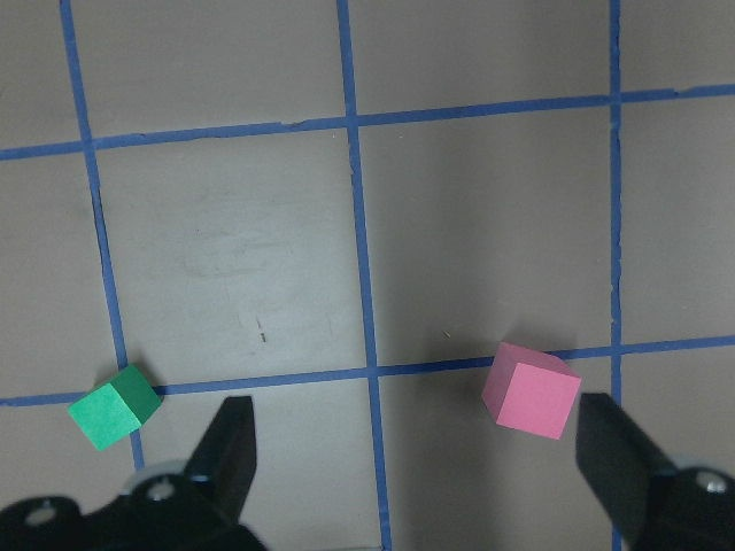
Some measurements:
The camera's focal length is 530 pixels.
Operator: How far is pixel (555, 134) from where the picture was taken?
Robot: approximately 48.7 centimeters
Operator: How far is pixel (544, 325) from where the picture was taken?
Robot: approximately 51.3 centimeters
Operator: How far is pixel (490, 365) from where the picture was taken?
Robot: approximately 52.0 centimeters
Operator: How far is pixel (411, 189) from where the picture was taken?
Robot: approximately 49.5 centimeters
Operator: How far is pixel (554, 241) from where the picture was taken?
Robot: approximately 50.1 centimeters
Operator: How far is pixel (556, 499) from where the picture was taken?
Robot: approximately 54.2 centimeters
